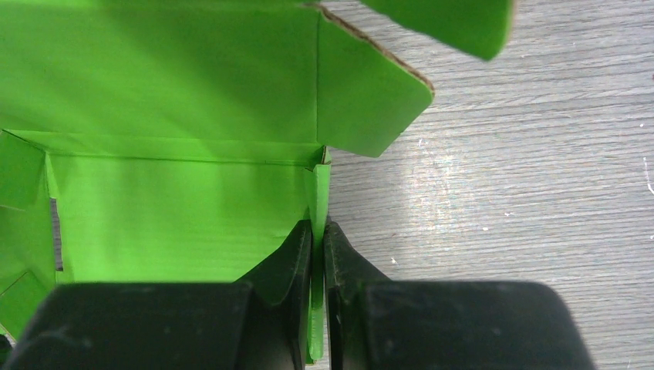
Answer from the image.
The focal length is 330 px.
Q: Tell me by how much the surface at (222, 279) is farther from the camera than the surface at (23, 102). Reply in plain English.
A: Roughly 4.7 cm.
